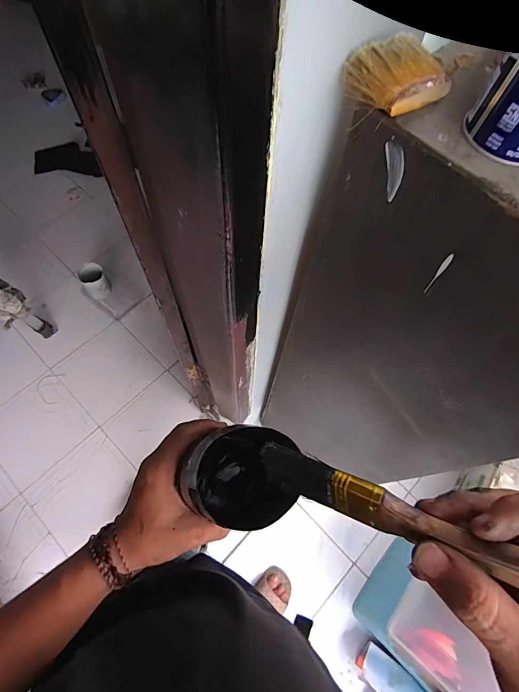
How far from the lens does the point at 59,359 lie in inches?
52.76

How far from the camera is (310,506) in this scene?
1176 millimetres

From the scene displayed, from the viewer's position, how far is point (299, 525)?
3.847 ft

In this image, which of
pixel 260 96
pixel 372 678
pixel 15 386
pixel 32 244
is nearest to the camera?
pixel 260 96

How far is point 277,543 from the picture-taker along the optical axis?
3.845 feet

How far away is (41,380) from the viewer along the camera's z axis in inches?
51.51

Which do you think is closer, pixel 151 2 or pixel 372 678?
pixel 151 2

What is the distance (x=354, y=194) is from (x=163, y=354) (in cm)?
110.1

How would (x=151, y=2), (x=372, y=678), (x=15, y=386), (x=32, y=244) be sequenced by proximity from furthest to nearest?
(x=32, y=244) → (x=15, y=386) → (x=372, y=678) → (x=151, y=2)

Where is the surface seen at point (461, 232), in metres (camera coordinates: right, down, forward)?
(0.162, -0.091, 0.296)

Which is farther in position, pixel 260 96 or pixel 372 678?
pixel 372 678

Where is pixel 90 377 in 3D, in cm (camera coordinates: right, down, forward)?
(-60.4, 11.2, 132.5)

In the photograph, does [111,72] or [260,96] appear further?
[111,72]

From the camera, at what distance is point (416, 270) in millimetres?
353

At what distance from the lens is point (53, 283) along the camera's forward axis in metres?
1.47

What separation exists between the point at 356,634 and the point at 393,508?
1.20 metres

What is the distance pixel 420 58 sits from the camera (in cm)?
28.6

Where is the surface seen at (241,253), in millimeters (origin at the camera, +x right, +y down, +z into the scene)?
(-19, -95, 381)

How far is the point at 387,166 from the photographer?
0.31 m

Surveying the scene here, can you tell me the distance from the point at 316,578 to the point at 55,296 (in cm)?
136.1

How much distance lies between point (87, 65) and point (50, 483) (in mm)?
1235

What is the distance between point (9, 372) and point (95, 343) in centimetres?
29.5

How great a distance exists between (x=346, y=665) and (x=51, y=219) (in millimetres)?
1908
